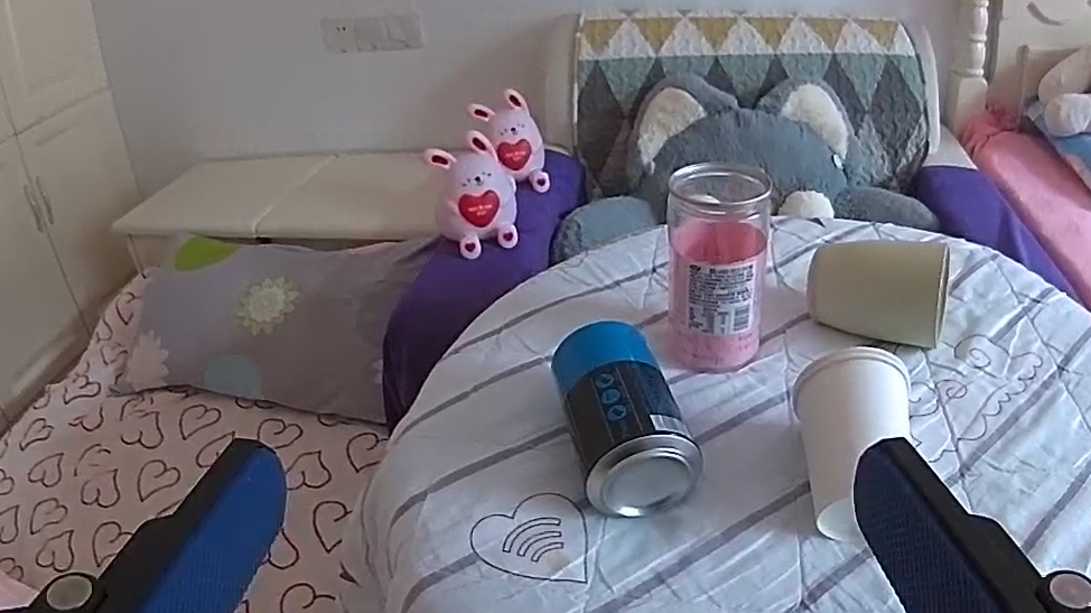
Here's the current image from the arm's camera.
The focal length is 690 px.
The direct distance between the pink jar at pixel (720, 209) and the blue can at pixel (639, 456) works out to 17.0 cm.
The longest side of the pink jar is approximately 14.4 cm.
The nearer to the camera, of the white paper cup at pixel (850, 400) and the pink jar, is the white paper cup.
